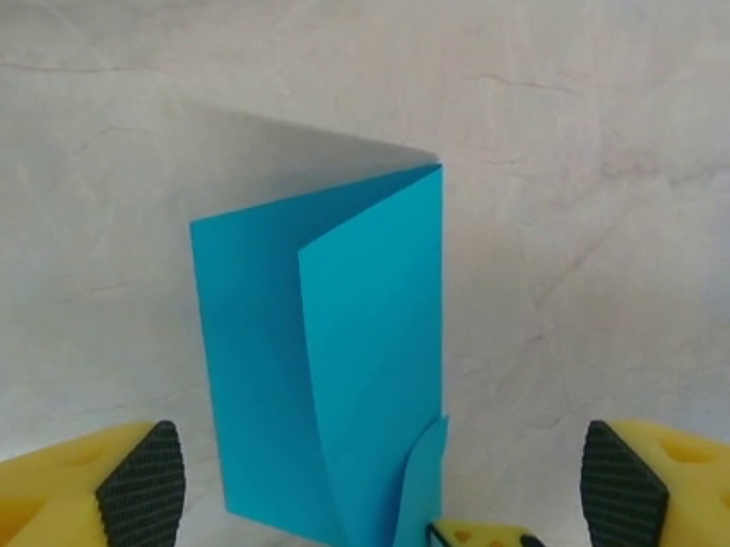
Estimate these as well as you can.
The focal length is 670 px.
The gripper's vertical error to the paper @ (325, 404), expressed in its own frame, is 76 millimeters down.
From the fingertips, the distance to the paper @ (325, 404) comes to 120 millimeters.
